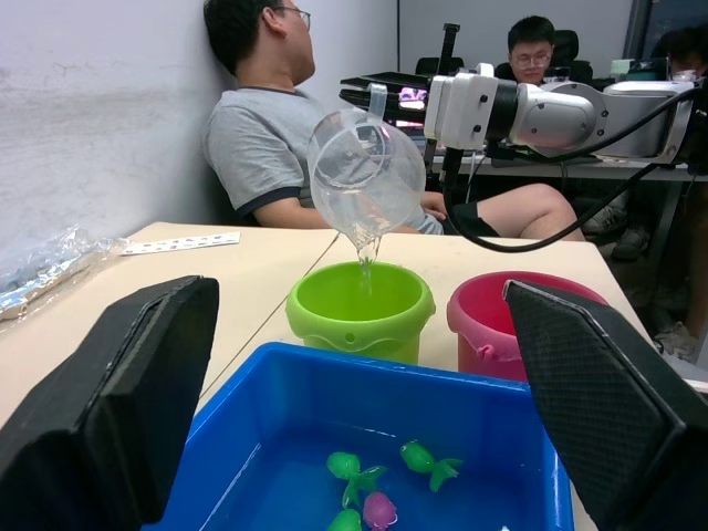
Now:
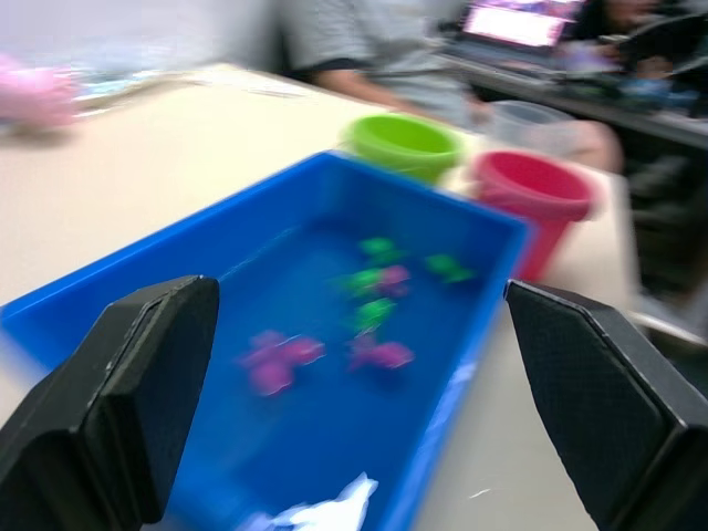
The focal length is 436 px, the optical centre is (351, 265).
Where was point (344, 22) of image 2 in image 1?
[271, 154]
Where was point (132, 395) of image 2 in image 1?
on the gripper
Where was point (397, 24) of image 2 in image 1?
[325, 143]
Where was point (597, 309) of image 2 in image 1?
on the gripper
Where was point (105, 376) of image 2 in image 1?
on the gripper
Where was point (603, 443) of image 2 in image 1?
on the gripper
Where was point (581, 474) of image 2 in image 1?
on the gripper
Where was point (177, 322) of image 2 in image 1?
on the gripper
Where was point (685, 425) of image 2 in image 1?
on the gripper
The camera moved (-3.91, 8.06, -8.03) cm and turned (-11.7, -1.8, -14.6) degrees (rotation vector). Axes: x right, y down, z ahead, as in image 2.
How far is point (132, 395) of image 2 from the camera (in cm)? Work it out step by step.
Match in image 1: it moves with the camera, so can't triangulate
Depth ≈ 5.8 cm
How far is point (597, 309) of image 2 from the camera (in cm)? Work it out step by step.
Match in image 1: it moves with the camera, so can't triangulate
Depth ≈ 7.5 cm
